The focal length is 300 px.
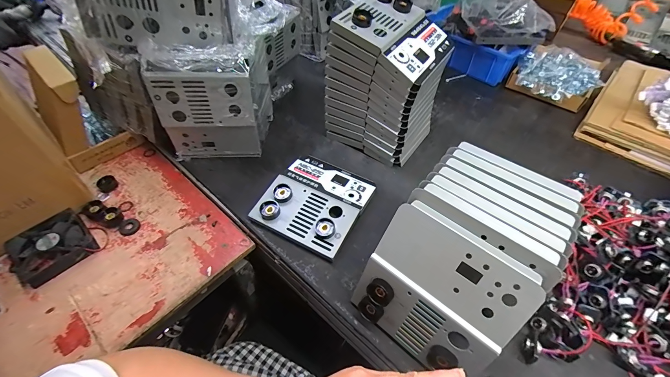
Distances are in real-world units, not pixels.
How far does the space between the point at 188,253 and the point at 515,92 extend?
0.838m

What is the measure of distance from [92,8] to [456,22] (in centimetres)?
77.1

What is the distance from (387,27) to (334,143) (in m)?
0.233

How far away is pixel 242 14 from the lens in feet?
1.661

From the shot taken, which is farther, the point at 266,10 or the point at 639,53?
the point at 639,53

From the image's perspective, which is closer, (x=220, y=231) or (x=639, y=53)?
(x=220, y=231)

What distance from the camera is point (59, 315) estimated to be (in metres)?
0.421

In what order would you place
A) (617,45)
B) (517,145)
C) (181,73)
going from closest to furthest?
(181,73), (517,145), (617,45)

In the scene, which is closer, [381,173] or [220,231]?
[220,231]

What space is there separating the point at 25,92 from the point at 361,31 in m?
1.146

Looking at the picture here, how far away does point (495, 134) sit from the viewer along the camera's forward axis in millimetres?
652

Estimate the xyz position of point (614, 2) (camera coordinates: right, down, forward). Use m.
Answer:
(1.147, -0.765, 1.235)

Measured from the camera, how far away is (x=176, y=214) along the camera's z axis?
1.718 feet

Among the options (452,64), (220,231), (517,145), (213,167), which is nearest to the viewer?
(220,231)

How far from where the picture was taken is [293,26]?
667mm

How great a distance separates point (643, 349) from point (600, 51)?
3.318 feet

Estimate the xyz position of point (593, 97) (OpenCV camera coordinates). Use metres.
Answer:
(0.618, -0.217, 0.719)

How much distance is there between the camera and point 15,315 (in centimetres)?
42.9

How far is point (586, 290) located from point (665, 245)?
127 mm

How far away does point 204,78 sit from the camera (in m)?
0.465

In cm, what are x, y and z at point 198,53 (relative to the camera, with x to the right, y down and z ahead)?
(-20.6, -20.3, 45.5)

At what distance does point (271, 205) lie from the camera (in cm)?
47.7

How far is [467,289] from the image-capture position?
30.5 centimetres
